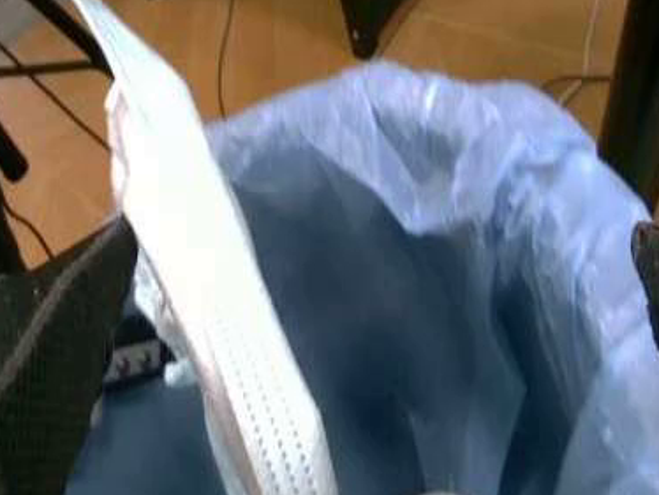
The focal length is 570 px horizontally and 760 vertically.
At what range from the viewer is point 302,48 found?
1547 millimetres

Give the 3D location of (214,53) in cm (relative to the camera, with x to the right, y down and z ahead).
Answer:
(-34.0, -43.0, 165.5)

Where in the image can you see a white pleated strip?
(231, 379)

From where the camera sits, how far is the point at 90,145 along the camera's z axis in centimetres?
162.2

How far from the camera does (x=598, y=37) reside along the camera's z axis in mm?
1244

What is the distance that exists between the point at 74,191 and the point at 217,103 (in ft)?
1.415

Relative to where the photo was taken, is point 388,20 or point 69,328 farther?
point 388,20

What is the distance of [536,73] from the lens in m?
1.245

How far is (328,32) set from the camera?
1.549 meters

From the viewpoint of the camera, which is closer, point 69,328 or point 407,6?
point 69,328

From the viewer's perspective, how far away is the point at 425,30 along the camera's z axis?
1437 millimetres

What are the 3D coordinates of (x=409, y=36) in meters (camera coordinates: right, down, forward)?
(0.205, -0.408, 1.446)

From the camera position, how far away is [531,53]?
128.5 centimetres

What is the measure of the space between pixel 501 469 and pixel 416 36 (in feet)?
4.060

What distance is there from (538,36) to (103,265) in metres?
1.365

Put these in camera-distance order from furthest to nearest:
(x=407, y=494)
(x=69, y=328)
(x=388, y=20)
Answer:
(x=388, y=20), (x=407, y=494), (x=69, y=328)

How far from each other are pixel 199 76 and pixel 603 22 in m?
1.048

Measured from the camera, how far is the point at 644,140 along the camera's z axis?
1.152ft
